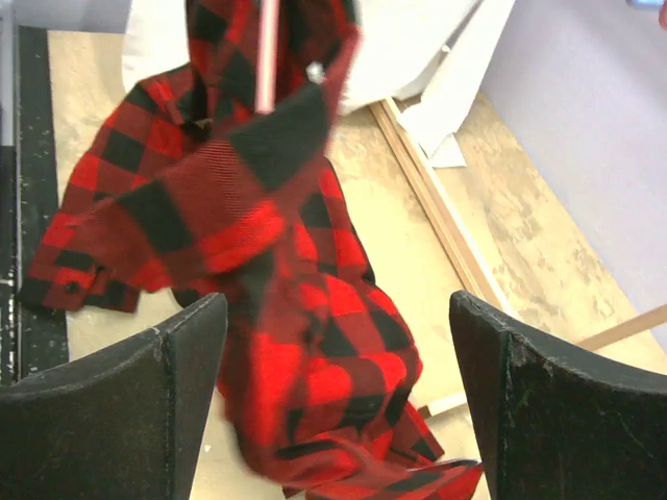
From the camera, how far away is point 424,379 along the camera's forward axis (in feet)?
1.45

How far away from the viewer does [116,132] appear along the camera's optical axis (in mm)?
456

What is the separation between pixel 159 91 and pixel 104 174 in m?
0.11

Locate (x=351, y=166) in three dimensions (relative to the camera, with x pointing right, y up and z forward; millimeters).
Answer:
(16, 126, 577)

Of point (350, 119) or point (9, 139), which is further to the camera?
point (350, 119)

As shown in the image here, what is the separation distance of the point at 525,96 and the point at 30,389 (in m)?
0.80

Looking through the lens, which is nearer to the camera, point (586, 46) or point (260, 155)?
point (260, 155)

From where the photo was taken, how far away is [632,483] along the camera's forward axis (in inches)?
2.40

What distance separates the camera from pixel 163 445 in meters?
0.10

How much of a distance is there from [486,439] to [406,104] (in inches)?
25.02

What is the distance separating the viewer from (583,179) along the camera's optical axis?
0.64 m

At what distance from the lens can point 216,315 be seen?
0.440ft

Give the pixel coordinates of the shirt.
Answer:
(313, 313)

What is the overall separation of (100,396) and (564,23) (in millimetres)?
781

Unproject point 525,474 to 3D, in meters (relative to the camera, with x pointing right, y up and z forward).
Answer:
(0.041, -0.048, 0.089)

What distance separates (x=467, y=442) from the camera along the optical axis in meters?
0.42

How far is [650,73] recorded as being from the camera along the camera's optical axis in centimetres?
53.7

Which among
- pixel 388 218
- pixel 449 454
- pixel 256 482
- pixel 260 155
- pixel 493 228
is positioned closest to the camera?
pixel 260 155
